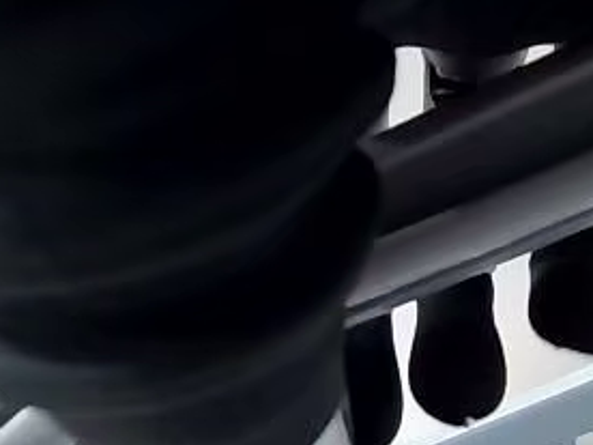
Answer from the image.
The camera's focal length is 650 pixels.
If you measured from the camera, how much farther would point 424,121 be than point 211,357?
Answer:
Close to 23 millimetres.
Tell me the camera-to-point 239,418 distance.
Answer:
The camera is 72 millimetres from point 239,418.
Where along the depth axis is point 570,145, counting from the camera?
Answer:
86 millimetres from the camera.
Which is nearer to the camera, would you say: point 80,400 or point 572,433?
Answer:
Point 80,400 is nearer.
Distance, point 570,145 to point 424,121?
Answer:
Straight line: 20 millimetres.
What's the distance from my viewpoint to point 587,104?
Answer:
I'd estimate 83 millimetres.
